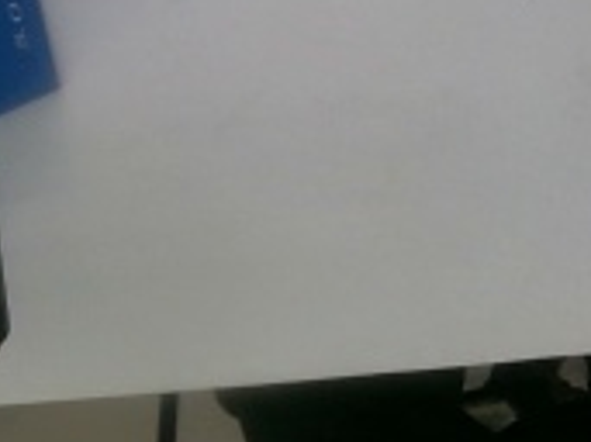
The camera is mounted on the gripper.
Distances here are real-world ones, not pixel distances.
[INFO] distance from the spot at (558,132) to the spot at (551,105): 11 millimeters
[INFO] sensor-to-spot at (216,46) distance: 287 millimeters
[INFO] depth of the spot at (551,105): 292 millimeters
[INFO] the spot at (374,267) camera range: 316 millimeters
